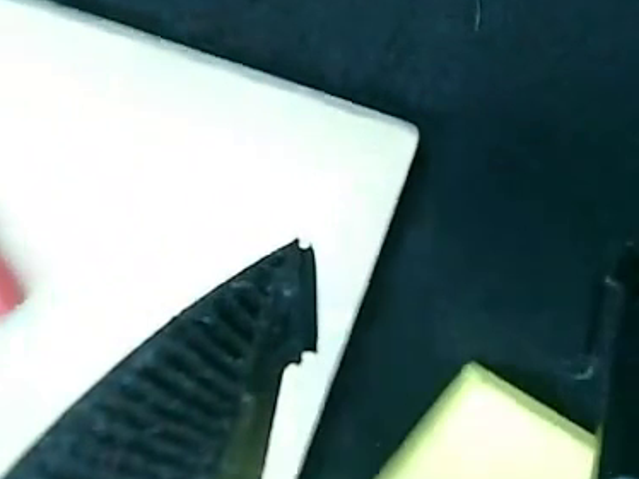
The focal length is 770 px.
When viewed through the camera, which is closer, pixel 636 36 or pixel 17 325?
pixel 636 36

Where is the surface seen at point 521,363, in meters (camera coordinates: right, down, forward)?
(0.043, 0.026, 0.165)

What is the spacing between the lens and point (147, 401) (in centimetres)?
9.7

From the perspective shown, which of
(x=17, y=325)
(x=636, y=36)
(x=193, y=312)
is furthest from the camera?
(x=17, y=325)

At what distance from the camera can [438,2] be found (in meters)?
0.140

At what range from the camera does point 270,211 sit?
15.4cm

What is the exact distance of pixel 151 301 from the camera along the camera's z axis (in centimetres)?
16.3

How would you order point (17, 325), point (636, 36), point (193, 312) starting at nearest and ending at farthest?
1. point (193, 312)
2. point (636, 36)
3. point (17, 325)

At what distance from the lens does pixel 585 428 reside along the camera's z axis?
0.555ft

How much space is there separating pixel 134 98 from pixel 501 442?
10.4cm

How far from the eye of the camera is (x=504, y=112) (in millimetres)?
146

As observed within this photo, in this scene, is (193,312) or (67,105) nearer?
(193,312)

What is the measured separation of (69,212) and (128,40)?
0.122ft

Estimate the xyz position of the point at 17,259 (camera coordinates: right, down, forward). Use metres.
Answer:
(-0.060, 0.004, 0.161)

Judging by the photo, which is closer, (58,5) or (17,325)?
(58,5)

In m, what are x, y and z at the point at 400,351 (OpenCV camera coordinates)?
(0.017, 0.023, 0.166)

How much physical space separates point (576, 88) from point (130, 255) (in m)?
0.094

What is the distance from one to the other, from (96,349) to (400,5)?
9.4 cm

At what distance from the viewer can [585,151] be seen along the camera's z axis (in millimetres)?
148

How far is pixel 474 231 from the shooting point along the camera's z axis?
6.11 inches

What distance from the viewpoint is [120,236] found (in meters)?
0.158

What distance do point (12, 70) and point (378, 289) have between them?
82 mm
